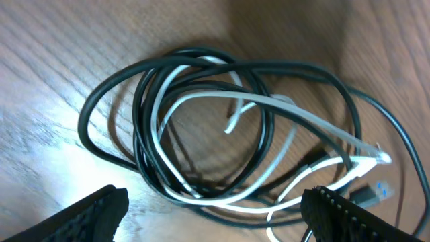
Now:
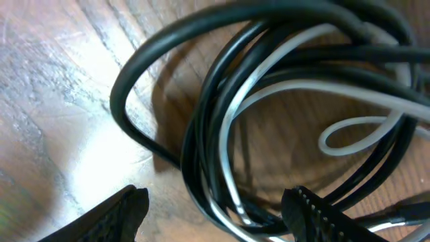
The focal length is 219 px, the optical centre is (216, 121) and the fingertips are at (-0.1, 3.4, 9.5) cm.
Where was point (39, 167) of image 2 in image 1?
[38, 201]
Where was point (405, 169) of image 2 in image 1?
[296, 131]
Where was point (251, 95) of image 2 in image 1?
[168, 110]
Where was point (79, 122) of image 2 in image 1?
[63, 159]
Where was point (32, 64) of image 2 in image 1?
[22, 128]
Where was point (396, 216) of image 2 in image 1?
[303, 164]
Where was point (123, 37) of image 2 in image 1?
[80, 96]
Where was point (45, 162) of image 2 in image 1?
[41, 195]
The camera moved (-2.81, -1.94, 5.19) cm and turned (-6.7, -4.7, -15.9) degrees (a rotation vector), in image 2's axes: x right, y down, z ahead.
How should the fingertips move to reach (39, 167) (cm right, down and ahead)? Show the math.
Match in image 1: (38, 201)
Lens distortion: small
Corrected for the turn = (38, 201) rotated by (6.7, 4.7, 15.9) degrees = (59, 125)
Shift in y = 125 - 167 = -42 px
Pixels from centre = 125 - 121 = 4 px
Depth = (focal length * move down - pixels from centre * move ahead) / shift = (219 * (-1.94) - 4 * 5.19) / (-42) = (-424.86 - 20.76) / (-42) = -445.62 / (-42) = 10.6 cm
Right of the camera ~ -8.7 cm
Down from the camera ~ 2.3 cm
Offset = (right, down, depth) - fingertips = (-8.7, 2.3, 10.6) - (-0.1, 3.4, 9.5) = (-8.6, -1.1, 1.1) cm
Between the fingers? no
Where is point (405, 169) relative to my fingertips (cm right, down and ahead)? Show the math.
Match in image 1: (296, 131)
Lens distortion: small
Corrected for the turn = (296, 131) rotated by (6.7, 4.7, 15.9) degrees = (314, 130)
Shift in x = 314 - 405 = -91 px
Pixels from centre = 314 - 216 = 98 px
Depth = (focal length * move right - pixels from centre * move ahead) / shift = (219 * (-2.81) - 98 * 5.19) / (-91) = (-615.39 - 508.62) / (-91) = -1124.01 / (-91) = 12.4 cm
Right of the camera ~ 10.9 cm
Down from the camera ~ 2.7 cm
Offset = (right, down, depth) - fingertips = (10.9, 2.7, 12.4) - (-0.1, 3.4, 9.5) = (11.0, -0.7, 2.9) cm
Between the fingers? no
